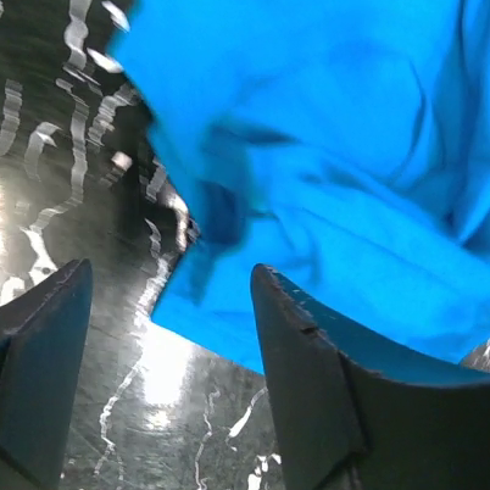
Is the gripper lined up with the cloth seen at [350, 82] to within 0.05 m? No
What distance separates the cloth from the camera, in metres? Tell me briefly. Depth: 0.221 m.
